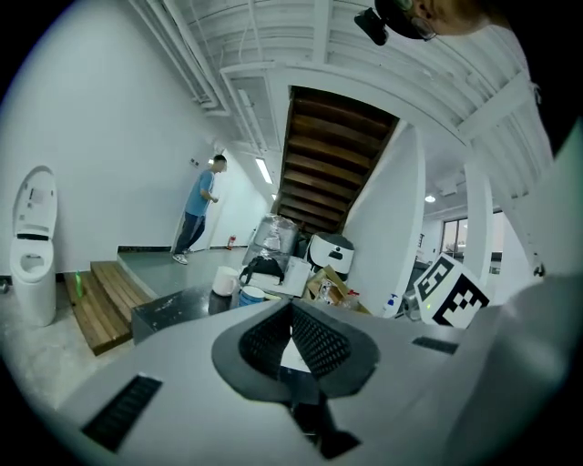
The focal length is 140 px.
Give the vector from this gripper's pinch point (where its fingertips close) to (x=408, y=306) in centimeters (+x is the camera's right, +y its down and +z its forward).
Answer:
(14.0, 4.0, 1.9)

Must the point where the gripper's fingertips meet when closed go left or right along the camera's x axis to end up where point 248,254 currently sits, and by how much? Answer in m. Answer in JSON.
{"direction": "left", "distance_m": 0.536}

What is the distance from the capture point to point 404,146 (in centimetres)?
111.2

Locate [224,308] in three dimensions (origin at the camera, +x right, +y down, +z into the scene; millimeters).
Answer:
(-217, 253, 393)

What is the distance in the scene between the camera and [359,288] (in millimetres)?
1332

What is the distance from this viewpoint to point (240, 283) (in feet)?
2.133

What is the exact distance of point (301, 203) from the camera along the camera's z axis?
99.78 inches

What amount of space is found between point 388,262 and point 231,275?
1192mm

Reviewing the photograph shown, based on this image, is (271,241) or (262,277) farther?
(271,241)

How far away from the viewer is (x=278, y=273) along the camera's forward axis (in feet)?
4.427

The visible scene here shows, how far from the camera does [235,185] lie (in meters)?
3.143

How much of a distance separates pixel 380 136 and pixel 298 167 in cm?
120.1

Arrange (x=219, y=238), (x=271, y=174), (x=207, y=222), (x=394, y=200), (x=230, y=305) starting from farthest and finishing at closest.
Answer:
(x=271, y=174), (x=219, y=238), (x=207, y=222), (x=394, y=200), (x=230, y=305)

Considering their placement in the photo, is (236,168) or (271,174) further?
(271,174)

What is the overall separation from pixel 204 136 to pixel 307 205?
2.149 metres

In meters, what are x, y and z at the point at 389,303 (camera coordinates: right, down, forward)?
(0.487, 0.354, 0.550)

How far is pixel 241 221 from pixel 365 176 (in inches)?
139.88

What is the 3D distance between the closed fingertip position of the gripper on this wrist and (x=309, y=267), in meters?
1.211

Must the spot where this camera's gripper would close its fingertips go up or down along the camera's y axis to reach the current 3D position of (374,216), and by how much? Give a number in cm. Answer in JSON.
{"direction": "up", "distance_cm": 25.1}

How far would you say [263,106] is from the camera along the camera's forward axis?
1.587 metres

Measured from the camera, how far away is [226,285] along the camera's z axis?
46.0 cm

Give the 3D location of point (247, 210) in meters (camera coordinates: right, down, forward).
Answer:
(-1.382, -0.686, 4.238)

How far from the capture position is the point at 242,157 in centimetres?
297.4

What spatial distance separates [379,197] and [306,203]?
129.4 centimetres

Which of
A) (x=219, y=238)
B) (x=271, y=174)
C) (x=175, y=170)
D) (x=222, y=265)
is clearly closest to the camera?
(x=175, y=170)

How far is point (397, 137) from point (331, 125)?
2.877 ft

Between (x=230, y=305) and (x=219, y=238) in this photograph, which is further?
(x=219, y=238)
